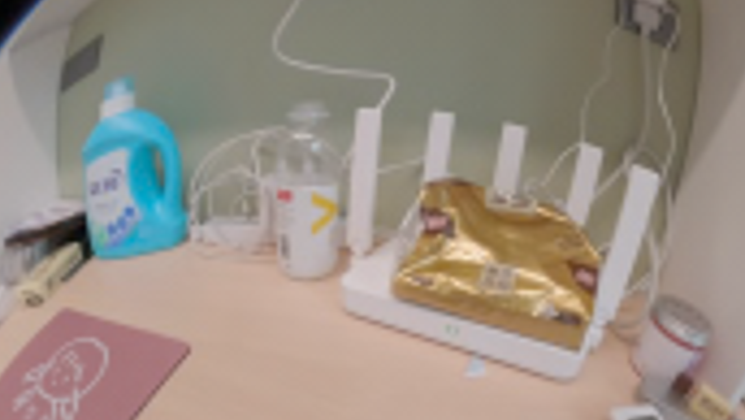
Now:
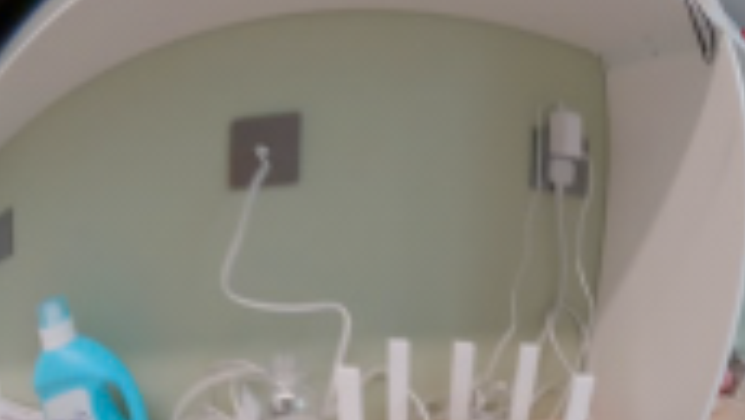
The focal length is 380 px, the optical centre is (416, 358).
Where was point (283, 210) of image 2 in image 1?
[353, 2]
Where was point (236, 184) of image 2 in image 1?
out of view
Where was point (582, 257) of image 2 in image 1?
[672, 108]
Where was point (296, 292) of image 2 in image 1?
[352, 71]
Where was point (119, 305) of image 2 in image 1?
[184, 88]
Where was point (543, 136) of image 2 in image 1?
out of view
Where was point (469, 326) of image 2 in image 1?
[536, 137]
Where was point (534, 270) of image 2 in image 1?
[616, 101]
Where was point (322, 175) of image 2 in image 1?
out of view
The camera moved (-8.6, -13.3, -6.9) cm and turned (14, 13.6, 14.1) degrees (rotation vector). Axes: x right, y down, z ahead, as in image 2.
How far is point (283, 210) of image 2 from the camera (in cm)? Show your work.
Same point in image 1: (353, 2)
Lens distortion: too large to triangulate
Depth by eye ~ 41.0 cm
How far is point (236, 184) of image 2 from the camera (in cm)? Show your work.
Same point in image 1: out of view, so can't triangulate
Depth by eye ~ 38.1 cm
